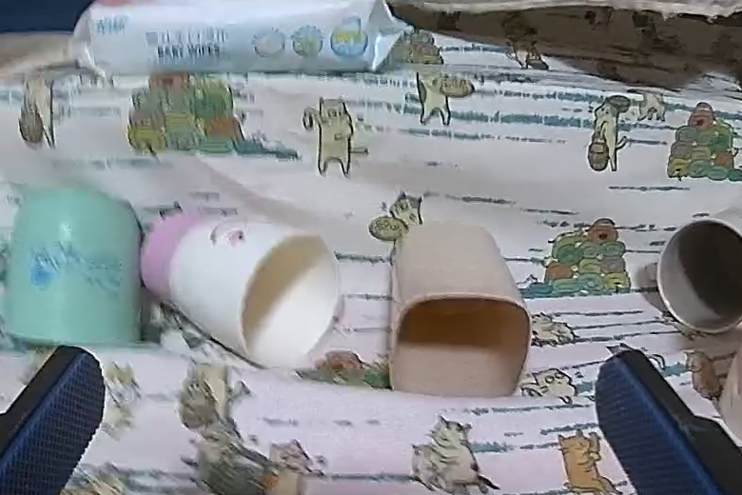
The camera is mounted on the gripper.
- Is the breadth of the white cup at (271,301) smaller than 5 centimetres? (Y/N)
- N
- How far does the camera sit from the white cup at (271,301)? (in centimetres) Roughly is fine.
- 35 centimetres
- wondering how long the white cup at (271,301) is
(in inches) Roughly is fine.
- 5 inches
